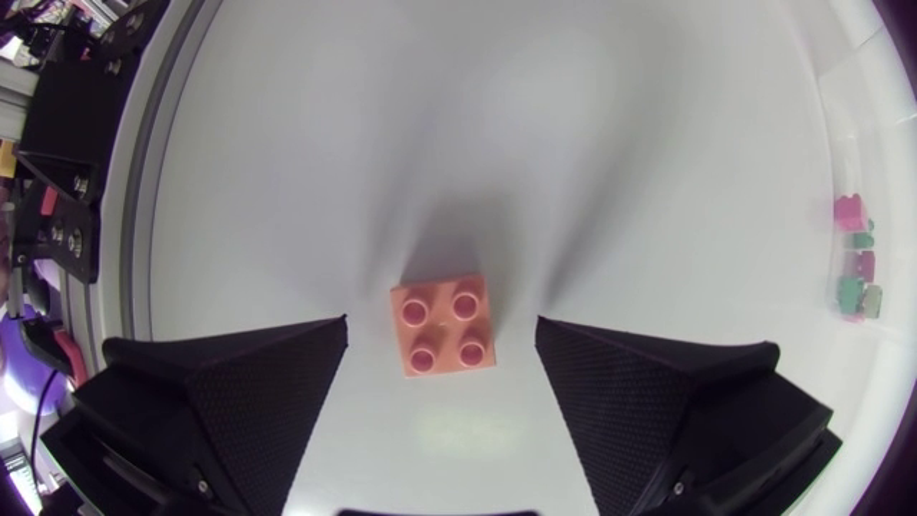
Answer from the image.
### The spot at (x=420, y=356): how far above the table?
2 centimetres.

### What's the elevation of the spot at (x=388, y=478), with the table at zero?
0 centimetres.

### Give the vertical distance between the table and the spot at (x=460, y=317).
2 centimetres.

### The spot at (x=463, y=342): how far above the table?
2 centimetres.

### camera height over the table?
12 centimetres.

